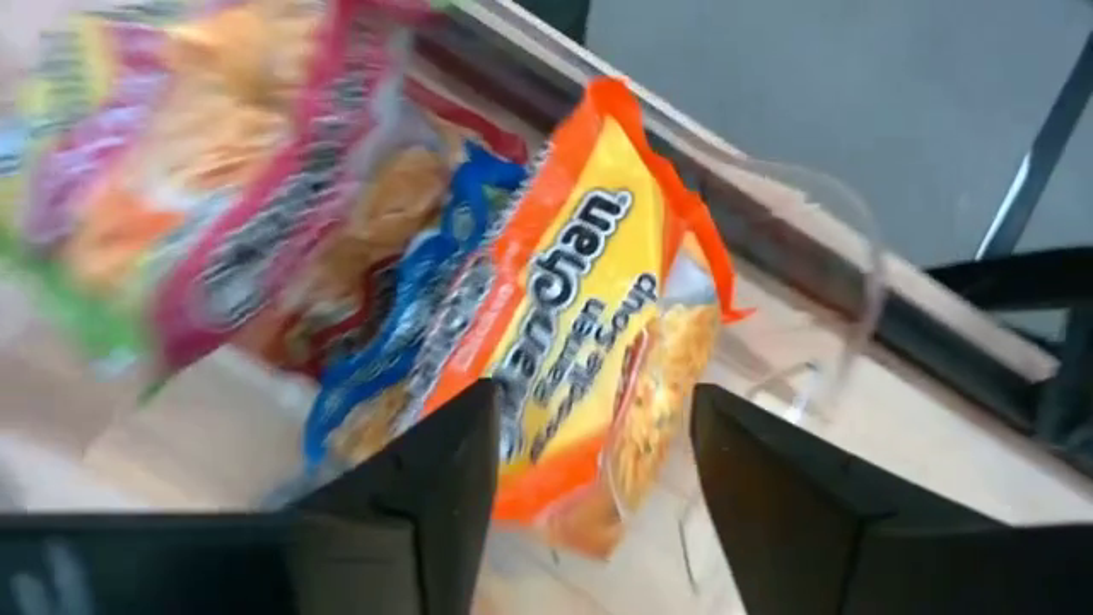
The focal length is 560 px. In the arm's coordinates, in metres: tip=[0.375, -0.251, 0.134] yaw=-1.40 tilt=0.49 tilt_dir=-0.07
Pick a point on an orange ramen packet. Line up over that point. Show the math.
Orange ramen packet: pixel (586, 308)
Spot straight below the gripper: (532, 386)
Error right in the image ≈ 0.004 m
Error up in the image ≈ 0.024 m
Image right, in the arm's axes = (cos(yaw), sin(yaw)) = (cos(-1.40), sin(-1.40)) = (0.170, -0.985)
Image up, in the arm's axes = (-sin(yaw), cos(yaw)) = (0.985, 0.170)
Move = error right × image right + error up × image up = 0.004 × (0.170, -0.985) + 0.024 × (0.985, 0.170) = (0.024, 0.000) m
Goal = tip + move = (0.375, -0.251) + (0.024, 0.000) = (0.399, -0.251) m
Distance to move = √(0.024² + 0.000²) = 0.024 m
Already lined up (within 0.02 m)? 0.024 ≥ 0.02, so no
